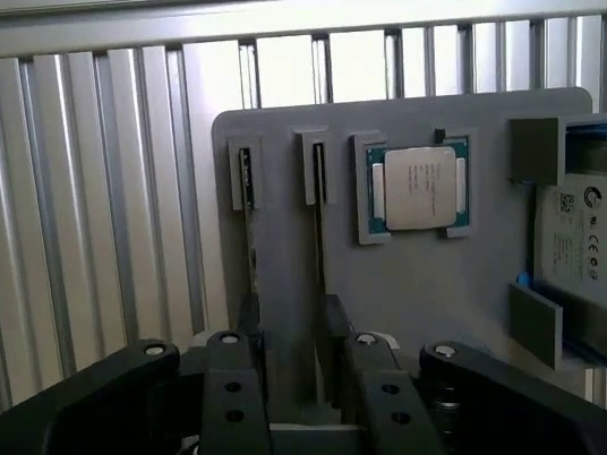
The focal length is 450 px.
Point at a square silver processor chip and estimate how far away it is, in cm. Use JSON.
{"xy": [419, 173], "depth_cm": 22.9}
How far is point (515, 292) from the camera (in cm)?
24.7
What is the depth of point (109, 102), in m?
0.247
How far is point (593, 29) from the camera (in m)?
0.245
